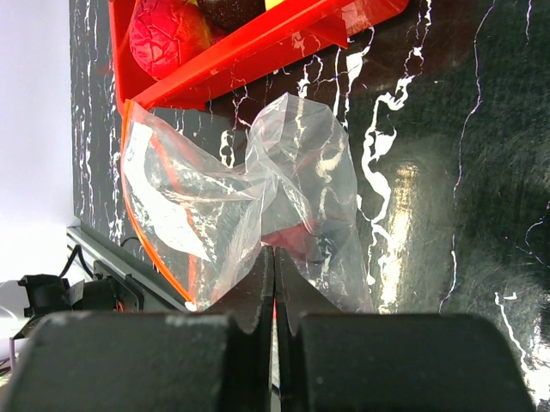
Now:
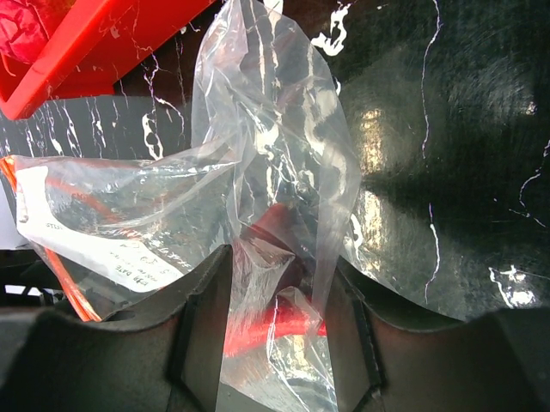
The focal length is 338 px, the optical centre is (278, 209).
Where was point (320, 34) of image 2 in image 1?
[387, 93]
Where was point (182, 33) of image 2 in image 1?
[274, 73]
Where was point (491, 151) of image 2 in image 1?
[507, 199]
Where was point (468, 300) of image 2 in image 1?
hidden
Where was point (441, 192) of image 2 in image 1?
[464, 226]
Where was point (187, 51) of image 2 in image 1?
[274, 88]
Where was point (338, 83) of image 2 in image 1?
[394, 131]
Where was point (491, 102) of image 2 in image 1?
[511, 162]
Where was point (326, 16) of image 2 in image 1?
[394, 81]
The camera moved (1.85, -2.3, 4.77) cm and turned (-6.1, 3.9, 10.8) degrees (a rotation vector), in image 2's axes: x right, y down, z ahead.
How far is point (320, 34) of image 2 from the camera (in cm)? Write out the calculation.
Match in image 1: (387, 93)
Lens distortion: small
Corrected for the turn = (387, 93) rotated by (6.1, -3.9, -10.8) degrees = (339, 37)
Parallax in x = 339 − 320 = 19 px
Pixels from centre = 339 − 278 = 61 px
Depth = (focal length × move right − pixels from centre × move ahead) / parallax = (338 × 1.85 − 61 × 4.77) / 19 = (625.3 − 290.97) / 19 = 334.33 / 19 = 17.6 cm
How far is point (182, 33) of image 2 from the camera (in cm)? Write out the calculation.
Match in image 1: (274, 73)
Lens distortion: small
Corrected for the turn = (274, 73) rotated by (6.1, -3.9, -10.8) degrees = (220, 34)
Parallax in x = 220 − 182 = 38 px
Pixels from centre = 220 − 278 = -58 px
Depth = (focal length × move right − pixels from centre × move ahead) / parallax = (338 × 1.85 − (-58) × 4.77) / 38 = (625.3 − (-276.66)) / 38 = 901.96 / 38 = 23.7 cm
